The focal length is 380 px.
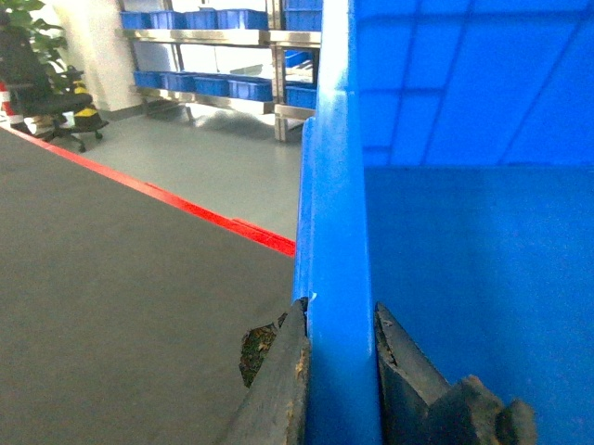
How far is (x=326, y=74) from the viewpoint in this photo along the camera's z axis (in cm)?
14.9

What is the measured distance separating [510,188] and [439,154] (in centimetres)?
6.2

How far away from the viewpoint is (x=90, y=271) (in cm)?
55.5

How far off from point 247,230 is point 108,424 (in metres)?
0.34

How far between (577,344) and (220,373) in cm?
31.2

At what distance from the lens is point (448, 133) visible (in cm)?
28.3

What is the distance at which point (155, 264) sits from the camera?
1.829ft

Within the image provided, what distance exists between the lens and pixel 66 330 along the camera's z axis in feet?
1.47

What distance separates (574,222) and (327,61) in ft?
0.79

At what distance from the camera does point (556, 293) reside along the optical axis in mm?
254

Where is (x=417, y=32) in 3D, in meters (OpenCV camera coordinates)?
(0.066, -0.118, 0.221)

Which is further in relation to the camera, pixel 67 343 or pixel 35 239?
pixel 35 239

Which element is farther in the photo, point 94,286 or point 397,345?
point 94,286

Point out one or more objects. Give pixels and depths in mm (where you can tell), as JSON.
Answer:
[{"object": "office chair", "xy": [42, 82]}, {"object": "dark floor mat", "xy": [120, 306], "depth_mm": 486}]

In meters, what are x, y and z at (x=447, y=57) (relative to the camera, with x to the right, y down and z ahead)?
(0.088, -0.109, 0.233)

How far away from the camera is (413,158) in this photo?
0.31 metres

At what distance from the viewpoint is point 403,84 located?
250 mm

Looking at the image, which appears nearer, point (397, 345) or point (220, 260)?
point (397, 345)
